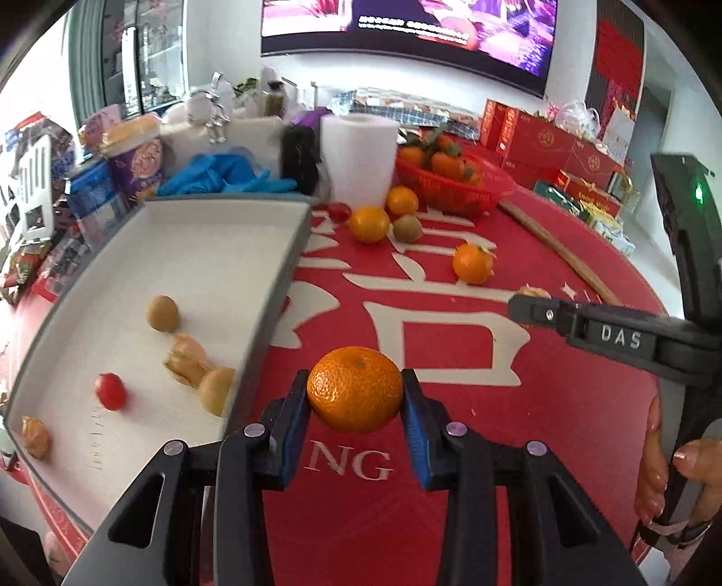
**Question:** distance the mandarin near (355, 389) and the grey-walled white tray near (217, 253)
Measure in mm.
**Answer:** 199 mm

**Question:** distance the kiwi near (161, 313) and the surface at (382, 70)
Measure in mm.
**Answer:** 1917 mm

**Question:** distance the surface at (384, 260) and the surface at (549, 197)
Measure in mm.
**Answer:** 1306 mm

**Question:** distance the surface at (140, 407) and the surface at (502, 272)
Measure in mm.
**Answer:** 318 mm

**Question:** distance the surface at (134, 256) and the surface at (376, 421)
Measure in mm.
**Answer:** 284 mm

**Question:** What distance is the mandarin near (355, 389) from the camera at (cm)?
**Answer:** 9.3 cm

